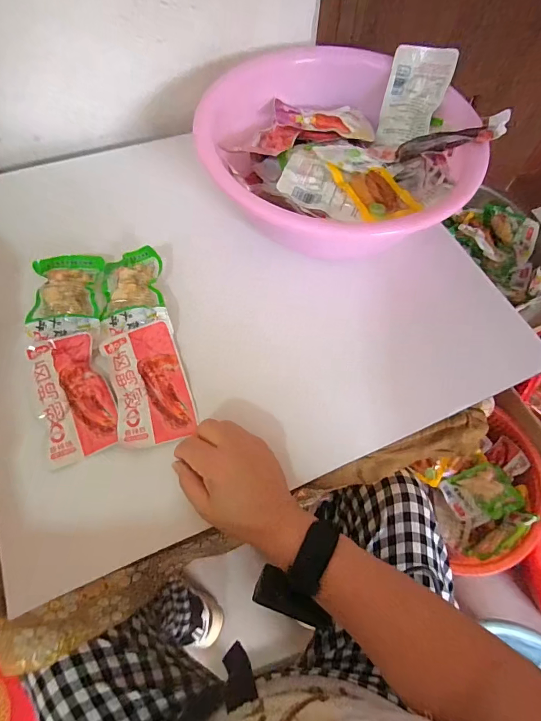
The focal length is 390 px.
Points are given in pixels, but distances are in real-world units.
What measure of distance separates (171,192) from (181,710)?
59.3 cm

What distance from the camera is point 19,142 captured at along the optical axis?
54.7cm

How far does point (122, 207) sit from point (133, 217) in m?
0.02

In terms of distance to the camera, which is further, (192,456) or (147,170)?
(147,170)

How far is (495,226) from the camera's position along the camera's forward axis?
2.608 ft

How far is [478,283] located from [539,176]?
3.698ft

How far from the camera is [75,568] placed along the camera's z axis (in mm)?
346

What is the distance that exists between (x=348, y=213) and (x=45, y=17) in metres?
0.42

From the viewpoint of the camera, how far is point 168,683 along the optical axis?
40.1 cm

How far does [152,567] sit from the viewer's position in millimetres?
388

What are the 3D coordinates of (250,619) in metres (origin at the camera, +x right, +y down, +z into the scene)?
(-0.039, 0.504, 0.762)

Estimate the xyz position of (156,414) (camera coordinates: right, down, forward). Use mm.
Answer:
(-119, 56, 407)

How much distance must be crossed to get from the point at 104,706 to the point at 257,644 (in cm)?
45.1

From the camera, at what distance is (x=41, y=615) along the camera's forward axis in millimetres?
364

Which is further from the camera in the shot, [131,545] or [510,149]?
[510,149]

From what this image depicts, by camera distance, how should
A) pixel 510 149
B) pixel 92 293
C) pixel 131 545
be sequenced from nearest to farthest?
pixel 131 545 < pixel 92 293 < pixel 510 149

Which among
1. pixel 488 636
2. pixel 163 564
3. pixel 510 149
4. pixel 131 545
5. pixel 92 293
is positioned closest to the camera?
pixel 488 636

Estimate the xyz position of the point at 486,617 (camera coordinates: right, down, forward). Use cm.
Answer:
(42.1, 50.2, 76.6)

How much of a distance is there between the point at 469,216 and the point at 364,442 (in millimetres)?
613

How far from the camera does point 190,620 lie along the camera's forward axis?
681 mm

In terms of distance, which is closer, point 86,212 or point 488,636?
point 488,636

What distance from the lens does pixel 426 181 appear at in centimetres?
53.2

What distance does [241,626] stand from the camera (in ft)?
2.47
